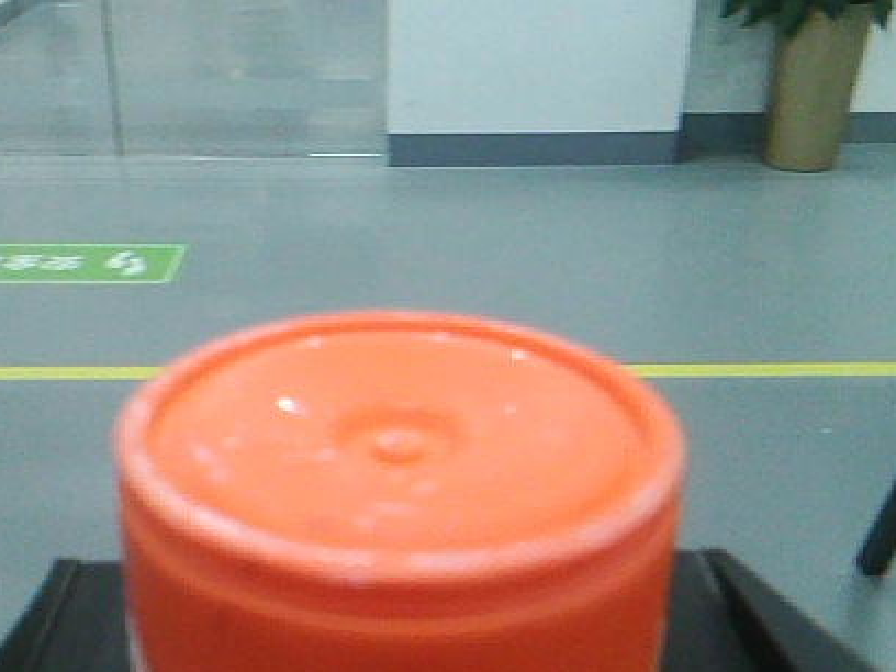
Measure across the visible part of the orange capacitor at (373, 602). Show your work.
Real size ≈ 4.0 cm
Endpoints: (128, 602), (666, 602)
Size in the image = 666 - 128 = 538 px
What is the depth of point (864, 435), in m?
2.051
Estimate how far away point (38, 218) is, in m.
3.183
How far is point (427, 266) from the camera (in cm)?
283.9
